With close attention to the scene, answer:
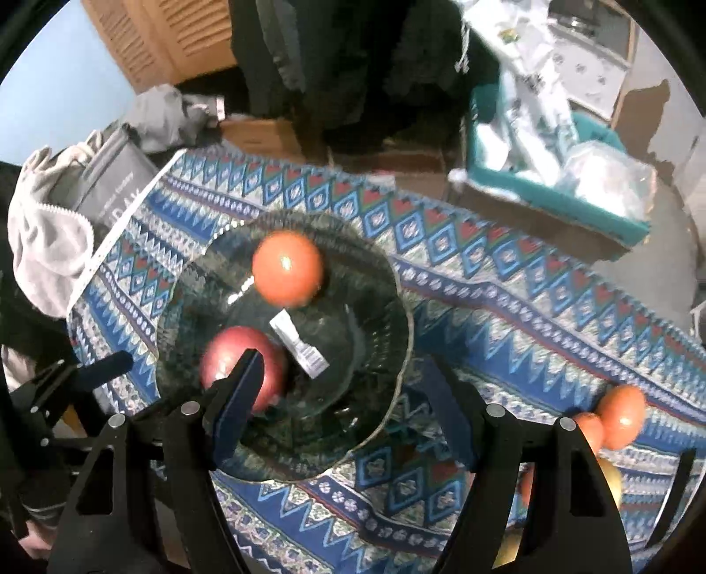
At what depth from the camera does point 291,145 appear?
0.72m

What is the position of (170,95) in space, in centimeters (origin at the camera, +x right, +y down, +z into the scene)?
(-50.5, -56.2, 53.4)

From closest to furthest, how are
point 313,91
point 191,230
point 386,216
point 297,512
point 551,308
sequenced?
point 297,512 → point 551,308 → point 386,216 → point 191,230 → point 313,91

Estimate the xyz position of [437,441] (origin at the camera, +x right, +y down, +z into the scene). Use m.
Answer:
(0.070, 0.113, 0.166)

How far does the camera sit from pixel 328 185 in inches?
11.72

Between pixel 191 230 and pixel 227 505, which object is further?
pixel 191 230

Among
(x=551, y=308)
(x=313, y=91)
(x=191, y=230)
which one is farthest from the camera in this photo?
(x=313, y=91)

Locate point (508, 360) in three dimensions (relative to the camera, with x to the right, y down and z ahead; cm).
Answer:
(13.4, 5.9, 18.3)

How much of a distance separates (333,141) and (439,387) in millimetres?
817

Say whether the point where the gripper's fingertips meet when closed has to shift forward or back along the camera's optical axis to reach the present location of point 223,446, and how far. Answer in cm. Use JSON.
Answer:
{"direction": "back", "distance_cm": 6.3}

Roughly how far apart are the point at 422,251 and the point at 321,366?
0.14 m

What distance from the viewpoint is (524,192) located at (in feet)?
0.98

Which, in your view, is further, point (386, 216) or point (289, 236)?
point (386, 216)

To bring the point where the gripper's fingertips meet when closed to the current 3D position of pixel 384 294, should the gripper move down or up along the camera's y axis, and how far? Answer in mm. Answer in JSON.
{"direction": "up", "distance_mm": 29}

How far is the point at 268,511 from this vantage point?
0.571ft

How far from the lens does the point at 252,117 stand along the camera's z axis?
0.71 meters

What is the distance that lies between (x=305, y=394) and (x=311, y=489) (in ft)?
0.29

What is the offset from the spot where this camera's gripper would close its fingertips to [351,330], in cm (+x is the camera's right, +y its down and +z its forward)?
(0.8, 0.3, 11.2)

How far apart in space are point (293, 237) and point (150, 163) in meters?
0.53

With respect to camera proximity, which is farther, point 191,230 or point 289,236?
point 191,230

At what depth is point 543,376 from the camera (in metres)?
0.18

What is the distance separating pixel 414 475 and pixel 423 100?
54.8 centimetres

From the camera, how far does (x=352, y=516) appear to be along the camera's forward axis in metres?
0.16

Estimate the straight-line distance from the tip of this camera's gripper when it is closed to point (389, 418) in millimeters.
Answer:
105

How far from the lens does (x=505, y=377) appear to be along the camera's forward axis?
0.18m

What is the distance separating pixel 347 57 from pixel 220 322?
431 millimetres

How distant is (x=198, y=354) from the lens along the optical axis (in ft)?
0.86
